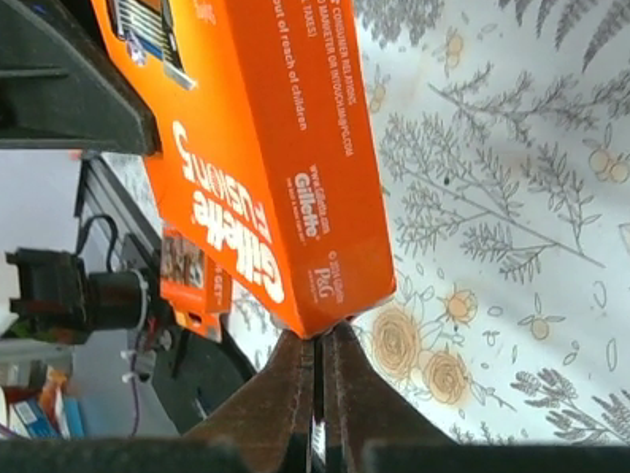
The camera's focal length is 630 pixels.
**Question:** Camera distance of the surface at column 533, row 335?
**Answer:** It's 10.9 in away.

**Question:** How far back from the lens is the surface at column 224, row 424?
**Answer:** That's 3.2 in.

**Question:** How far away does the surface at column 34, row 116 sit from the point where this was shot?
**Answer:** It's about 8.3 in away.

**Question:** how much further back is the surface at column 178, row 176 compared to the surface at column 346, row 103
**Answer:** Estimated 2.3 in.

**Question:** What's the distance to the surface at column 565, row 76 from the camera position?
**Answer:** It's roughly 10.5 in from the lens.

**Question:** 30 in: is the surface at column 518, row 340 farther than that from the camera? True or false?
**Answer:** false

